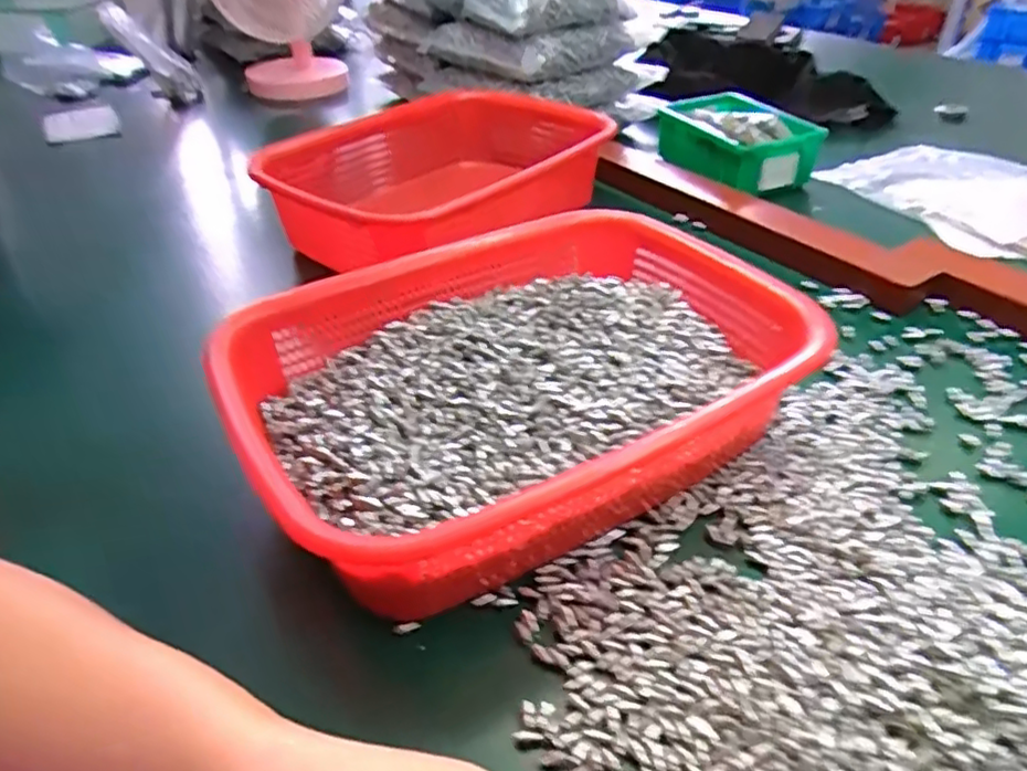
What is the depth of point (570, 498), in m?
0.341
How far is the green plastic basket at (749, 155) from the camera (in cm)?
70.5
